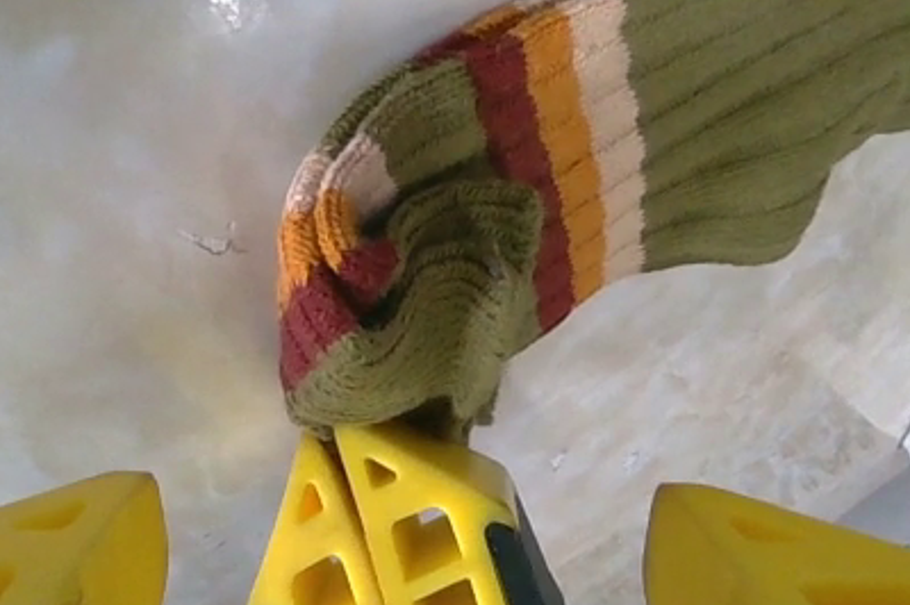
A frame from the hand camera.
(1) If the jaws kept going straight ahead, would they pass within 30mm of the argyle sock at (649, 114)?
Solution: No.
